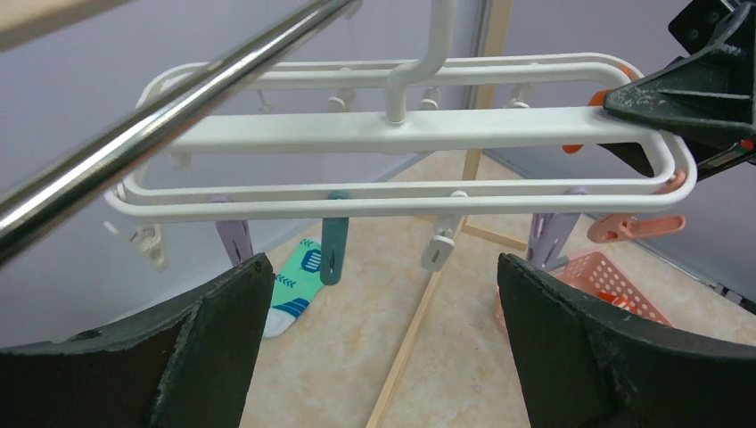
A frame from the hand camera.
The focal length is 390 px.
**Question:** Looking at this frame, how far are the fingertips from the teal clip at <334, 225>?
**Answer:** About 74 mm.

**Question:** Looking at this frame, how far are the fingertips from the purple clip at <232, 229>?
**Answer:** About 110 mm.

